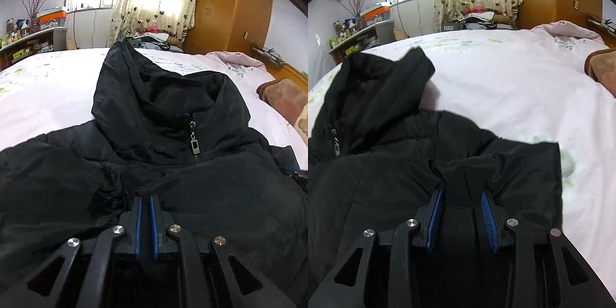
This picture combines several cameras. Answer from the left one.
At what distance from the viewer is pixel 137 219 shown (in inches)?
3.32

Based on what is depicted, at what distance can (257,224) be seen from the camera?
0.112m

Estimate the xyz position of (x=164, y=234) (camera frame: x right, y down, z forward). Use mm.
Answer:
(6, 44, 71)

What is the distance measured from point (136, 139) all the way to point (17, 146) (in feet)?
0.450

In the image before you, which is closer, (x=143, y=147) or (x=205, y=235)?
(x=205, y=235)

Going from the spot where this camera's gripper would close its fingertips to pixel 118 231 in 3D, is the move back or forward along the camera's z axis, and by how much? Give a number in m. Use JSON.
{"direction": "back", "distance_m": 0.060}

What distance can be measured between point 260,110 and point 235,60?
2.350 feet

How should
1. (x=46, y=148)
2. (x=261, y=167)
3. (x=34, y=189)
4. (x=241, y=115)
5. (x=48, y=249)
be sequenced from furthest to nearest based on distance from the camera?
(x=241, y=115), (x=261, y=167), (x=46, y=148), (x=34, y=189), (x=48, y=249)

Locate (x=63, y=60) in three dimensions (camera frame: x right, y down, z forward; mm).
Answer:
(-370, -411, 436)

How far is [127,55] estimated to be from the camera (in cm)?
20.5

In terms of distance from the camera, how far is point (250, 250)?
9.5 cm

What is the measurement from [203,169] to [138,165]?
2.64 inches

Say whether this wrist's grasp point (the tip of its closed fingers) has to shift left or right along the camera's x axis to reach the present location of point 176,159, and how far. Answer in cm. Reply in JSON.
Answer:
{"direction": "right", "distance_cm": 3.6}

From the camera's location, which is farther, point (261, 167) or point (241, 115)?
point (241, 115)

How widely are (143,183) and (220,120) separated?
14.3 centimetres

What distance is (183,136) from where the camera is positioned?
7.19 inches

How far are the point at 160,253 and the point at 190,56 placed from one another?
1.090 m

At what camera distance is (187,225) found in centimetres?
10.7

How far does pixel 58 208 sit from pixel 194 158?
0.495 ft

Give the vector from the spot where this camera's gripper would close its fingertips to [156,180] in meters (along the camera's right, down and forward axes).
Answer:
(0.012, -0.017, 0.010)

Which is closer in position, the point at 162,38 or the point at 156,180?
the point at 156,180

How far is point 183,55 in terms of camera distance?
2.701 feet

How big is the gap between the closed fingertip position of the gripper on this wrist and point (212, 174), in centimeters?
7.6

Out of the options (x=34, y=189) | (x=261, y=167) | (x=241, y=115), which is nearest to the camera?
(x=34, y=189)

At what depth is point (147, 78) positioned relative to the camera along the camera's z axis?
0.704ft

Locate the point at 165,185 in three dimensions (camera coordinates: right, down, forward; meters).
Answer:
(0.011, 0.029, 0.131)

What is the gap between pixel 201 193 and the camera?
0.129m
